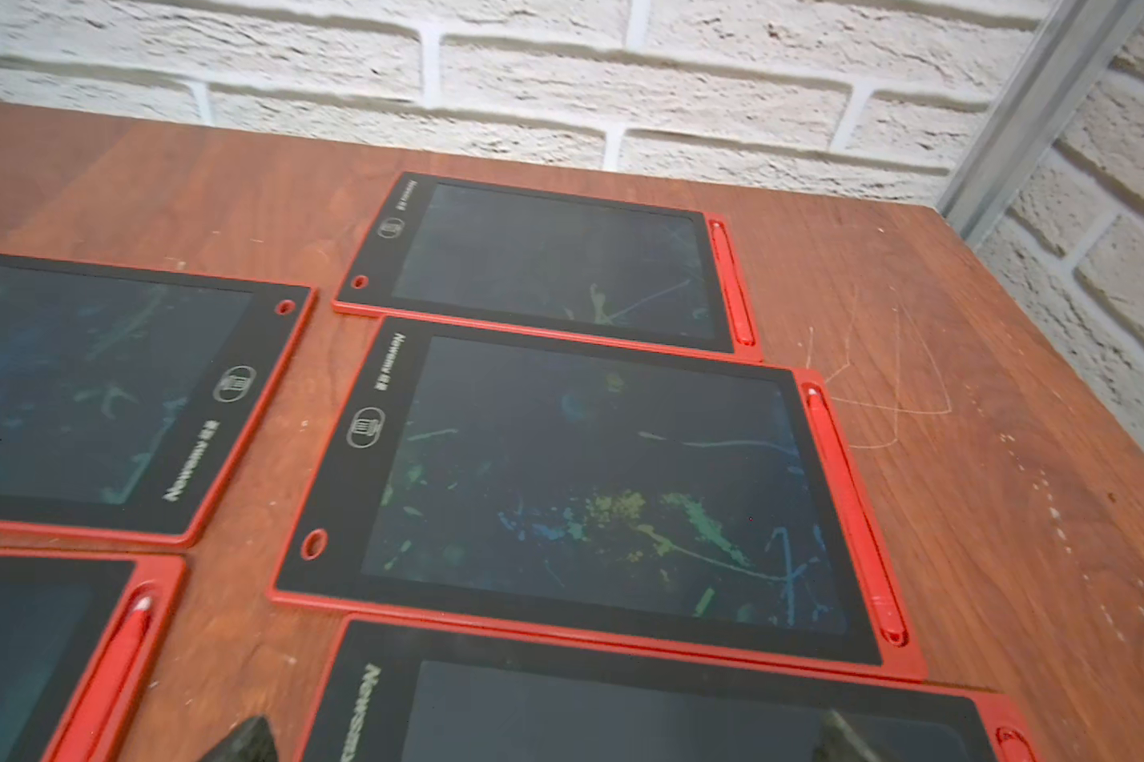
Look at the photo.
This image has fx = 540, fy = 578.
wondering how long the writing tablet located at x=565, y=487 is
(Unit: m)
approximately 0.218 m
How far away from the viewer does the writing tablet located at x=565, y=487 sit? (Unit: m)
approximately 0.209 m
